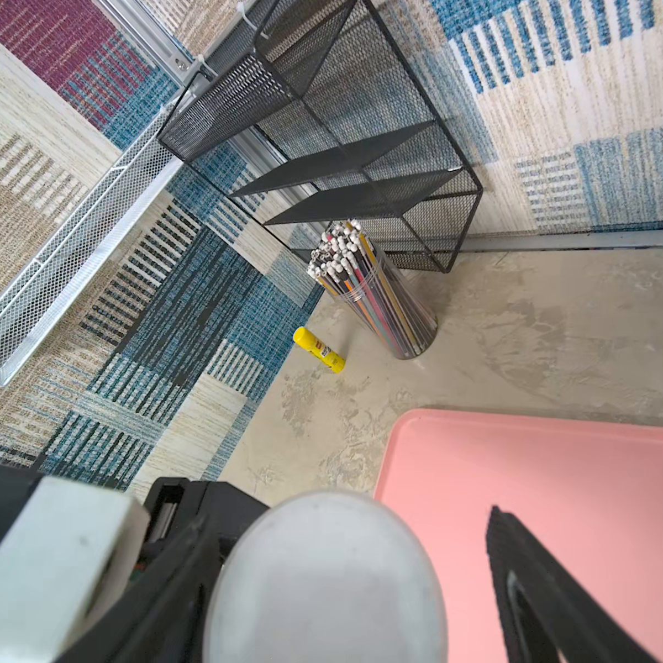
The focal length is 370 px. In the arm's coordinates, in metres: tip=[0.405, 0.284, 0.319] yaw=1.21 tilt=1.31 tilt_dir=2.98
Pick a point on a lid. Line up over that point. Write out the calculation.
Lid: at (324, 578)
Where the gripper would land: (360, 542)
Error right in the image ≈ -0.008 m
Error up in the image ≈ -0.007 m
Image right, in the arm's axes = (cos(yaw), sin(yaw)) = (cos(1.21), sin(1.21)) = (0.353, 0.936)
Image up, in the arm's axes = (-sin(yaw), cos(yaw)) = (-0.936, 0.353)
Move = error right × image right + error up × image up = -0.008 × (0.353, 0.936) + (-0.007) × (-0.936, 0.353) = (0.004, -0.010) m
New position = tip + move = (0.405, 0.284) + (0.004, -0.010) = (0.409, 0.274) m
Length of the move = √(0.004² + (-0.010)²) = 0.011 m
Lined up before the move (within 0.02 m)? 0.011 < 0.02, so yes
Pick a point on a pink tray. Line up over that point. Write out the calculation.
Pink tray: at (578, 487)
Where the gripper would land: (360, 542)
Error right in the image ≈ 0.026 m
Error up in the image ≈ 0.108 m
Image right, in the arm's axes = (cos(yaw), sin(yaw)) = (cos(1.21), sin(1.21)) = (0.353, 0.936)
Image up, in the arm's axes = (-sin(yaw), cos(yaw)) = (-0.936, 0.353)
Move = error right × image right + error up × image up = 0.026 × (0.353, 0.936) + 0.108 × (-0.936, 0.353) = (-0.092, 0.062) m
New position = tip + move = (0.405, 0.284) + (-0.092, 0.062) = (0.313, 0.346) m
Length of the move = √((-0.092)² + 0.062²) = 0.111 m
Lined up before the move (within 0.02 m)? 0.111 ≥ 0.02, so no
